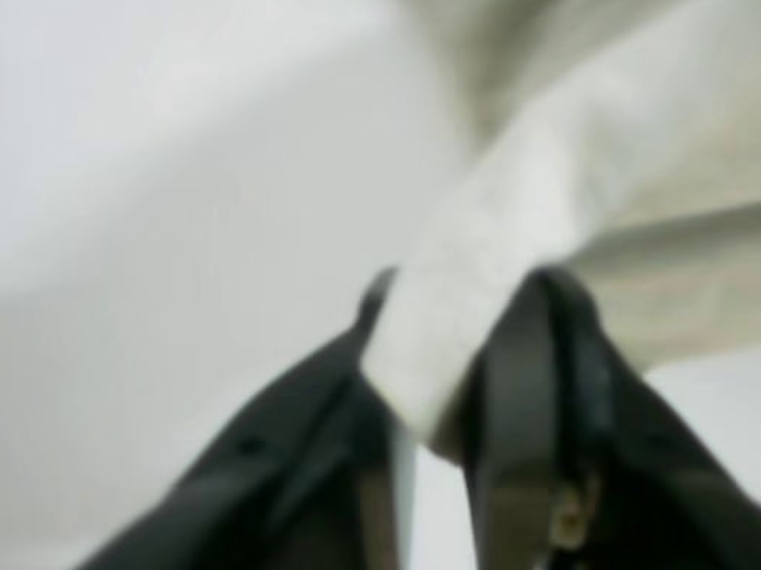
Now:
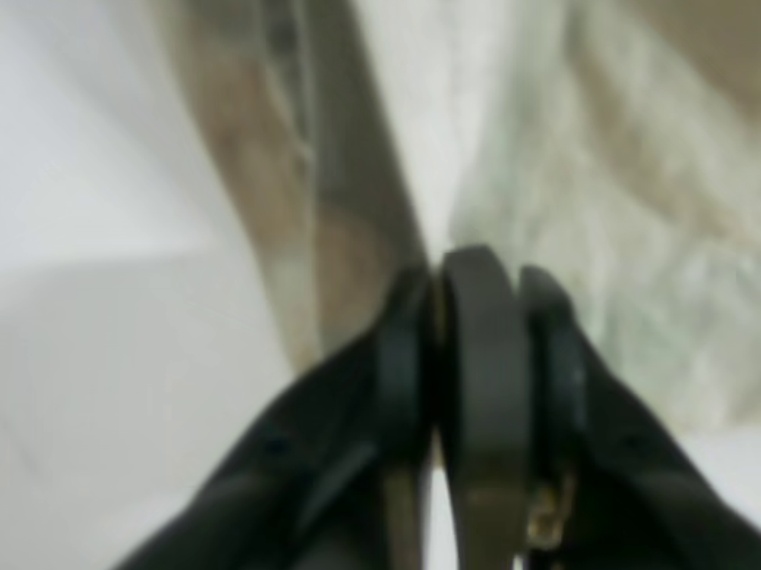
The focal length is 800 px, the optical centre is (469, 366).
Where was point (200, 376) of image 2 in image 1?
[402, 156]
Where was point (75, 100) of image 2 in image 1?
out of view
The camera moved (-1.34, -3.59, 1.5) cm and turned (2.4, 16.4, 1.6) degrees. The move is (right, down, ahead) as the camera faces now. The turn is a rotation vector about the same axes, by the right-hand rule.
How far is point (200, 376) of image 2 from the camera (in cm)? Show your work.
In image 1: (402, 156)
Lens distortion: small
Without the rotation = (402, 156) rotated by (-2.4, -16.4, -1.6) degrees = (155, 184)
Shift in y = 184 − 376 = -192 px
Pixels from centre = 184 − 366 = -182 px
Depth = (focal length × move down − pixels from centre × move ahead) ÷ shift = (800 × (-3.59) − (-182) × 1.5) ÷ (-192) = (-2872 − (-273)) ÷ (-192) = -2599 ÷ (-192) = 13.5 cm
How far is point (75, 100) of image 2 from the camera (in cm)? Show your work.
In image 1: out of view, so can't triangulate
Estimated depth ≈ 11.6 cm
